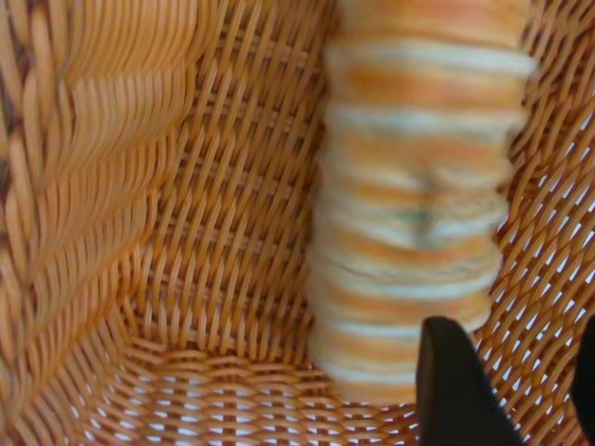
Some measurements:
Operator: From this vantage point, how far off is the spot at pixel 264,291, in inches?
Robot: Roughly 8.8 inches from the viewpoint.
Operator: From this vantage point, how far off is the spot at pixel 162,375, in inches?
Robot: Roughly 8.6 inches from the viewpoint.
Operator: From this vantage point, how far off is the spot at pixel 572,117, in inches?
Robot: Roughly 7.6 inches from the viewpoint.
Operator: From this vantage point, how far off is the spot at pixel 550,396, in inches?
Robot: Roughly 8.2 inches from the viewpoint.
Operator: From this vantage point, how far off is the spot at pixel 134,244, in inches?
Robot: Roughly 8.2 inches from the viewpoint.
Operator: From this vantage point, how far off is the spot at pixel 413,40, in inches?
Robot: Roughly 6.2 inches from the viewpoint.
